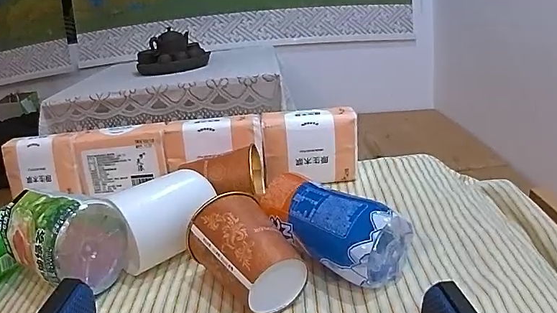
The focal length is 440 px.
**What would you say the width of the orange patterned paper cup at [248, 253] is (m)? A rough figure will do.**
Close to 0.06 meters.

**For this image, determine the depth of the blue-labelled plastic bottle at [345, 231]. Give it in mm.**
Estimated at 324 millimeters.

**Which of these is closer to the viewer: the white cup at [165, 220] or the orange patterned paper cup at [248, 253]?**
The orange patterned paper cup is closest.

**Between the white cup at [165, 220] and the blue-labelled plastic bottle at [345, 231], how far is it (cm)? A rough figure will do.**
Close to 15 centimeters.

